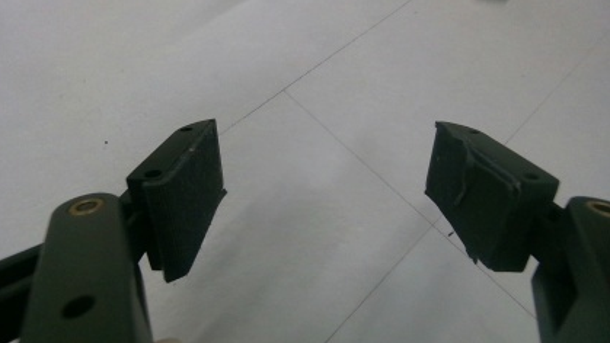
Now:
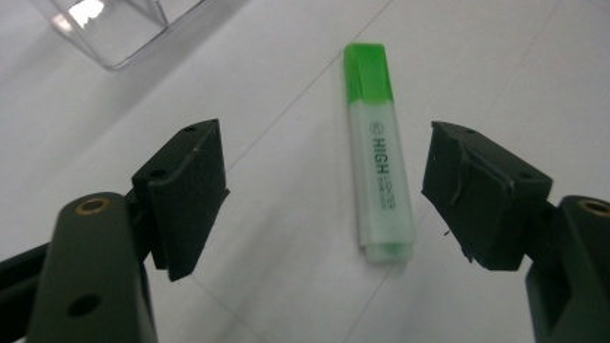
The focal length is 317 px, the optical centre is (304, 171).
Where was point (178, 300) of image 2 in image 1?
[300, 134]
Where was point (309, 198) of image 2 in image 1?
[426, 72]
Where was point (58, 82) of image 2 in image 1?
out of view
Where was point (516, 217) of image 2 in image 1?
on the gripper
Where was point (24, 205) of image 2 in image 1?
[167, 47]
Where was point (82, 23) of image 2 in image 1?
out of view
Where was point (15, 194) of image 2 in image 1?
[161, 38]
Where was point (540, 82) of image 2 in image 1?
out of view
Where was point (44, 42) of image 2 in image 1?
out of view
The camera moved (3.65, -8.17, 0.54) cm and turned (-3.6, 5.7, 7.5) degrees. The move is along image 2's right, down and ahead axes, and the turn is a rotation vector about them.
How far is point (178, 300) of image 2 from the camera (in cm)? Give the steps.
Same point in image 1: (300, 134)
Lens distortion: small
Without the rotation = (300, 134) rotated by (3.6, -5.7, -7.5) degrees = (262, 116)
Shift in y = 116 - 300 = -184 px
Pixels from centre = 116 - 171 = -55 px
Depth = (focal length * move down - pixels from centre * move ahead) / shift = (317 * (-8.17) - (-55) * 0.54) / (-184) = (-2589.89 - (-29.7)) / (-184) = -2560.19 / (-184) = 13.9 cm
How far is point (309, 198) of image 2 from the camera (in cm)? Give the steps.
Same point in image 1: (426, 72)
Lens distortion: small
Without the rotation = (426, 72) rotated by (3.6, -5.7, -7.5) degrees = (378, 40)
Shift in y = 40 - 198 = -158 px
Pixels from centre = 40 - 171 = -131 px
Depth = (focal length * move down - pixels from centre * move ahead) / shift = (317 * (-8.17) - (-131) * 0.54) / (-158) = (-2589.89 - (-70.74)) / (-158) = -2519.15 / (-158) = 15.9 cm
